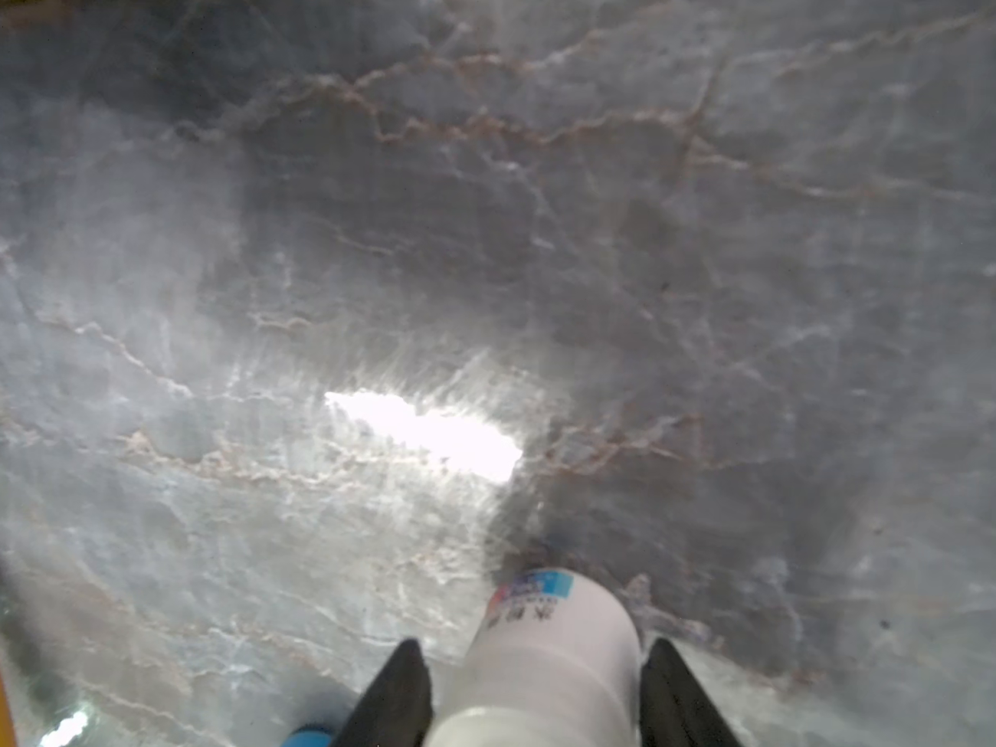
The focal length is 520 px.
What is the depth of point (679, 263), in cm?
8.5
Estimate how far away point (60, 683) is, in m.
0.168
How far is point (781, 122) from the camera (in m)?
0.076
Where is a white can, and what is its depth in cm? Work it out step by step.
Location: (543, 639)
Opposite edges: (441, 705), (635, 716)
Span in pixels = sqrt((635 - 441)^2 + (716 - 705)^2) = 194 px
True span ≈ 3.2 cm
Depth = focal length * true span / span in pixels = 520 * 3.2 / 194 = 8.6 cm
